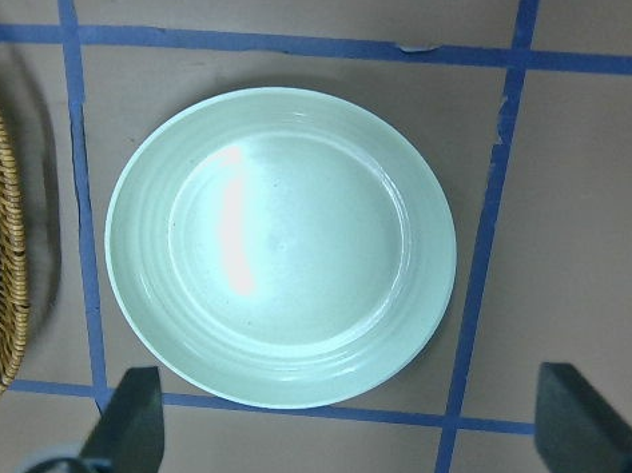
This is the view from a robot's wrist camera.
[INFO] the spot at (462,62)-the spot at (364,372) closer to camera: the spot at (462,62)
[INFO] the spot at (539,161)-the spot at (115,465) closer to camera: the spot at (115,465)
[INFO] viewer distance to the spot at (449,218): 33.8 centimetres
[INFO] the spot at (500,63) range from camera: 32.7 centimetres
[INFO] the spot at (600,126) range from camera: 33.8 centimetres
